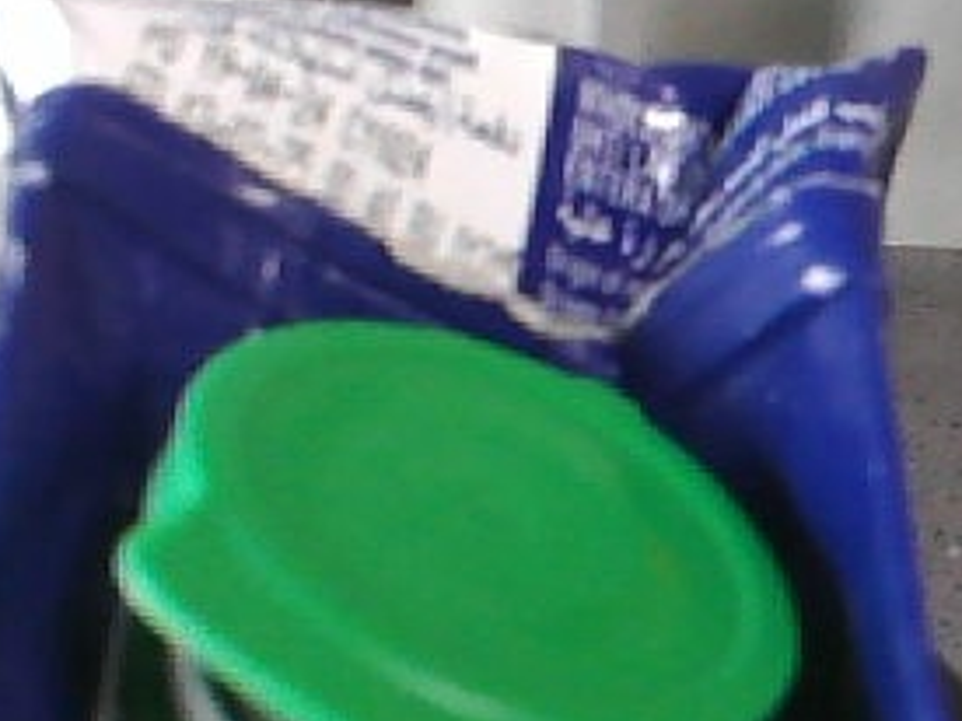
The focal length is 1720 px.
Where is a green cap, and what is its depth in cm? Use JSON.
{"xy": [425, 540], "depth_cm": 7.4}
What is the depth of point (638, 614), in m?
0.076
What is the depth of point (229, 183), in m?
0.098
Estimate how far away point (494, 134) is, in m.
0.111
